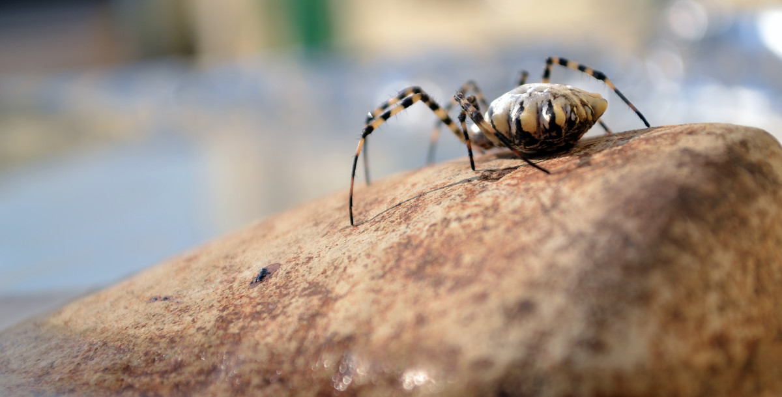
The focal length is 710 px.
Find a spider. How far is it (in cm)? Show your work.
Position in the image: (507, 116)
Edge pixels: (362, 134), (629, 102)
Apparent size = sqrt((629 - 362)^2 + (134 - 102)^2) = 269 px
Actual size ≈ 4.0 cm
Distance = focal length * actual size / apparent size = 710 * 4.0 / 269 = 10.6 cm
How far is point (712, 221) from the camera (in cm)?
7.6
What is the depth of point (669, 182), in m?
0.078
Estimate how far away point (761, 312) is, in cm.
7.5
